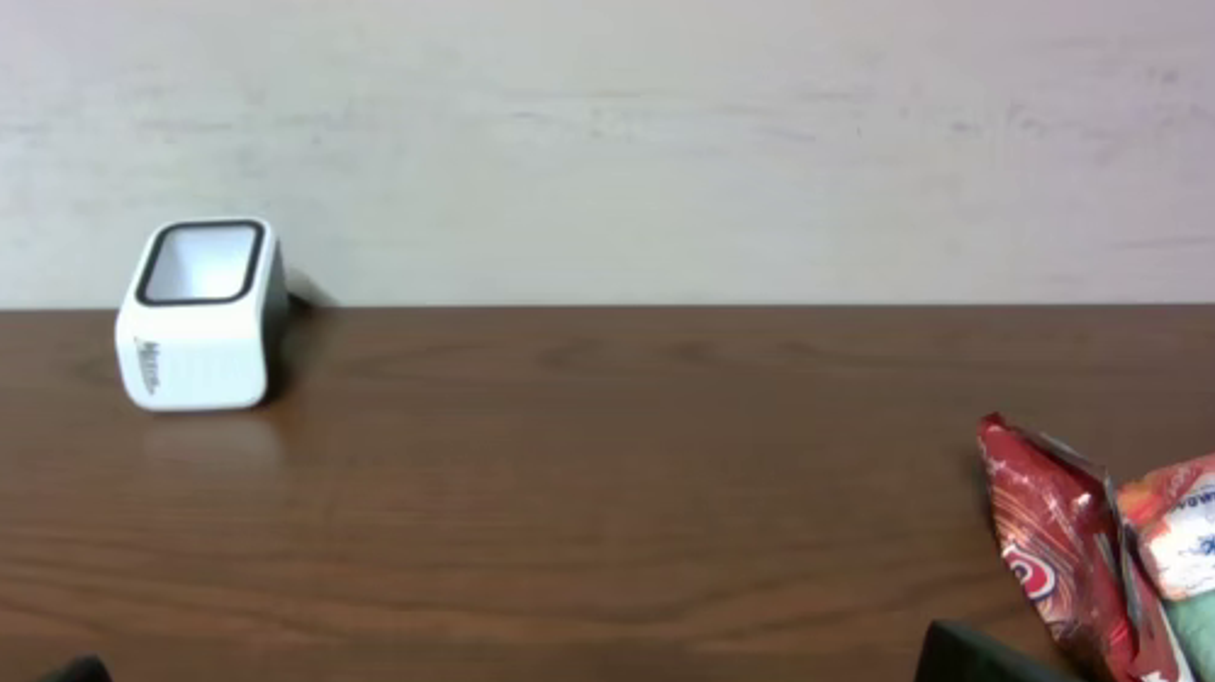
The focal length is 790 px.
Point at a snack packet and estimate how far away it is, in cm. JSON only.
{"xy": [1070, 556], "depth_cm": 33.1}
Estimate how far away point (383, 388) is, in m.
0.508
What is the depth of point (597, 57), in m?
0.516
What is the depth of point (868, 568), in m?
0.354
